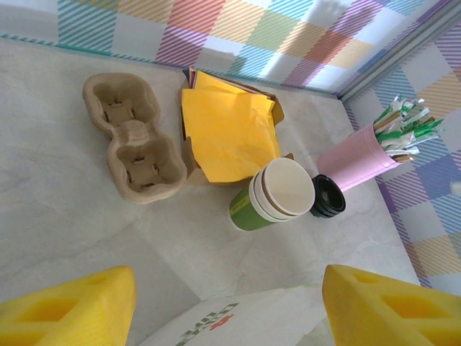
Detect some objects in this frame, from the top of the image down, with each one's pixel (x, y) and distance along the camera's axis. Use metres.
1. yellow paper envelope: [203, 81]; 0.521 m
2. yellow paper envelope: [233, 136]; 0.532 m
3. pink cup: [360, 157]; 0.581 m
4. cardboard cup carrier: [145, 166]; 0.450 m
5. cardboard box: [196, 175]; 0.470 m
6. paper cup: [289, 187]; 0.405 m
7. black cup lid: [328, 194]; 0.612 m
8. paper cup: [262, 197]; 0.395 m
9. paper cup: [245, 211]; 0.444 m

